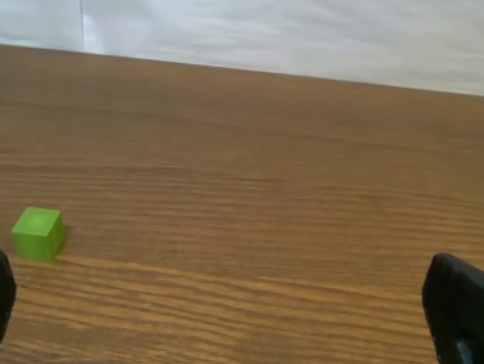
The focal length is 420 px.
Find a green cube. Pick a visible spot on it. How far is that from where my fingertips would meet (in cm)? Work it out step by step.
Where the fingertips would meet: pixel (220, 270), depth ~ 9.8 cm
Green cube: pixel (39, 233), depth ~ 29.2 cm
Ahead = object depth - fingertip depth = 29.2 - 9.8 = 19.4 cm
Right of the fingertips ~ -12.6 cm
Down from the fingertips ~ 3.2 cm
Total distance = sqrt(ahead**2 + right**2 + down**2) = sqrt(19.4**2 + (-12.6)**2 + 3.2**2) = 23.4 cm
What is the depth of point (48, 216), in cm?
30.6
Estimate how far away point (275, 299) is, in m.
0.294
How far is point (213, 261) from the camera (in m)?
0.316
